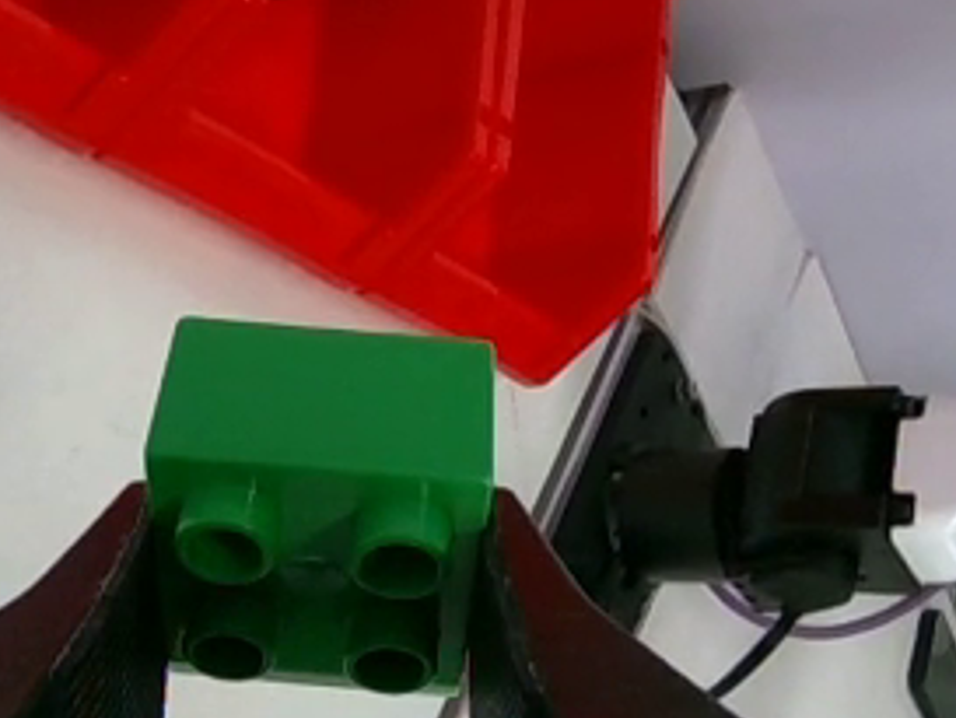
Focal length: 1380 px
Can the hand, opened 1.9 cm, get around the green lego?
No
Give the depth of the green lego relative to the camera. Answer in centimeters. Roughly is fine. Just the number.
12
